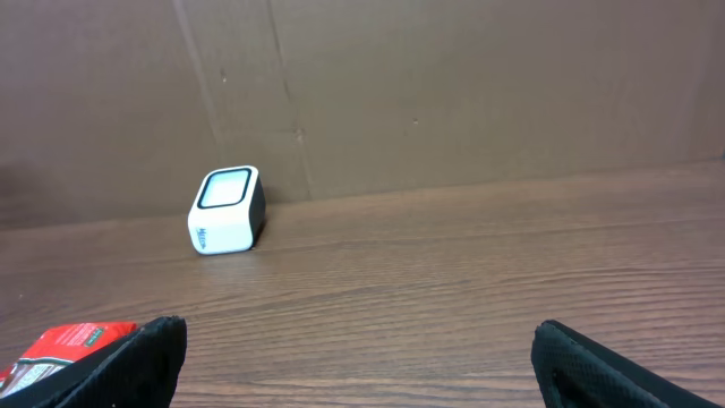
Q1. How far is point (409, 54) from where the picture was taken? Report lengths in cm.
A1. 54.3cm

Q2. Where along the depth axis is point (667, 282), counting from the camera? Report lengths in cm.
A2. 34.9cm

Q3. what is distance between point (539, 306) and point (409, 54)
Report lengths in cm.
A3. 38.6cm

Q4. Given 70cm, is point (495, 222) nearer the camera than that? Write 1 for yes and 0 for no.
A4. 1

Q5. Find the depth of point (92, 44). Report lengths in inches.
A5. 22.8in

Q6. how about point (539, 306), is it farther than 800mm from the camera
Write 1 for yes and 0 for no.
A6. 0

